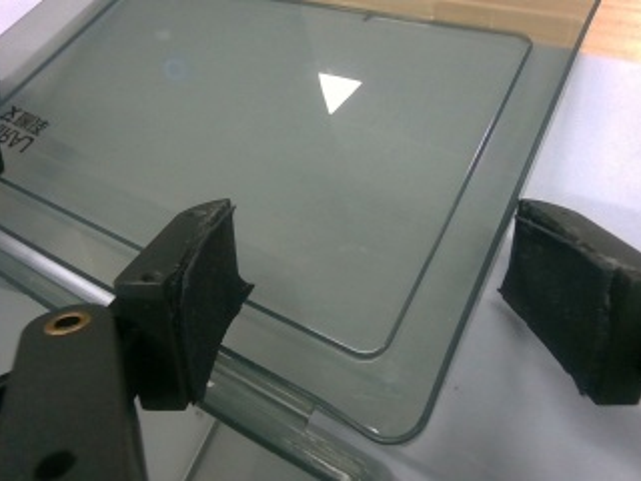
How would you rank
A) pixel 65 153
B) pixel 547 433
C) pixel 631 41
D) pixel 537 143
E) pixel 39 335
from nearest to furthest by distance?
pixel 39 335 < pixel 547 433 < pixel 537 143 < pixel 631 41 < pixel 65 153

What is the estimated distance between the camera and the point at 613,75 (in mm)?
117

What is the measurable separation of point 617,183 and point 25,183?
0.19 meters

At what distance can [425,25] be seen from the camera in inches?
5.62

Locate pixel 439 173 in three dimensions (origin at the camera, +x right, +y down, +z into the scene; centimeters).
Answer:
(3.4, -1.9, 12.1)

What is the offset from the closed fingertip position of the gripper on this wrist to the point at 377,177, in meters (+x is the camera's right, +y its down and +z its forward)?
(0.002, -0.025, 0.015)

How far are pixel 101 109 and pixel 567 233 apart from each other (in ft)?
0.55

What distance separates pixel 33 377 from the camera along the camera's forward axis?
0.186ft

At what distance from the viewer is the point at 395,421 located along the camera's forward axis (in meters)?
0.10

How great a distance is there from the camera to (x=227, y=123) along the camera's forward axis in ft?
0.49

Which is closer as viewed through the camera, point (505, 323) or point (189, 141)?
point (505, 323)

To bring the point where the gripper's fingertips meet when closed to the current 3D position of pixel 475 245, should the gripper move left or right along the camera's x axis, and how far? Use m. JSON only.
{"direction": "right", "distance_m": 0.022}

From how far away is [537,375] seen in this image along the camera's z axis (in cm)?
9.8

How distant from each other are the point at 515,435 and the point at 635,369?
0.04 m

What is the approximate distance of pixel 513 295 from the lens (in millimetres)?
94

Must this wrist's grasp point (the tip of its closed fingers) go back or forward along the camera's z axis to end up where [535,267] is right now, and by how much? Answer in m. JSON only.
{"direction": "back", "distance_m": 0.030}

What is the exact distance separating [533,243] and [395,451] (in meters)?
0.06

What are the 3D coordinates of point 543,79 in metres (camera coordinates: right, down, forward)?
(0.065, -0.047, 0.123)

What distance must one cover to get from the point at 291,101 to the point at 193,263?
9.0cm

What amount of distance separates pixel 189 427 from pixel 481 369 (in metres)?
0.07

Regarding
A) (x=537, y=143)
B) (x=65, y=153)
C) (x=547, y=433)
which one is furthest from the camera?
(x=65, y=153)

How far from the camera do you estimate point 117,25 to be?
0.19 metres

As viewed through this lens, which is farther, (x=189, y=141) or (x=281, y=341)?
(x=189, y=141)

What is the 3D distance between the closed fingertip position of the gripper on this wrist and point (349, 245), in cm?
1.2

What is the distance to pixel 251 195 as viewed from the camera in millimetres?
128

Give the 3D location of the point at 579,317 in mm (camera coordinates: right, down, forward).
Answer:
(44, 13, 72)

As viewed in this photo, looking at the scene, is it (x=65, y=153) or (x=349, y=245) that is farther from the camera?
(x=65, y=153)
